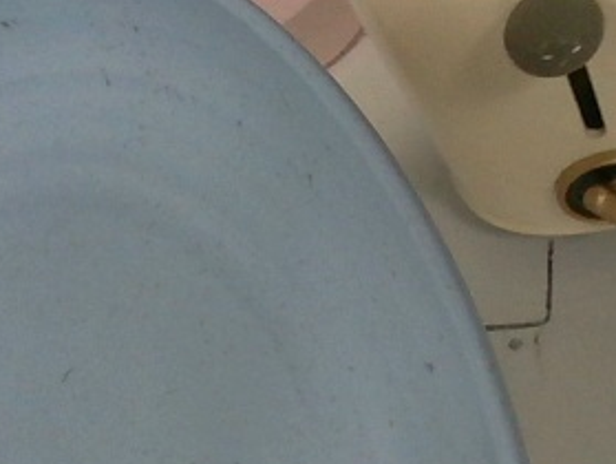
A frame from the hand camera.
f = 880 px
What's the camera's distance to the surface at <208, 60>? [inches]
~5.3 in

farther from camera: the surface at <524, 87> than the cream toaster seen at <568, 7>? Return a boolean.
true

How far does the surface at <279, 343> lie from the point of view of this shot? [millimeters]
~129 mm

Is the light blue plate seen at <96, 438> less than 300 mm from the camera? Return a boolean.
true

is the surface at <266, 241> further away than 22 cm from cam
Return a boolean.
false

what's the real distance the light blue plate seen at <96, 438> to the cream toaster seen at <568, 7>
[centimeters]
~15.3 cm

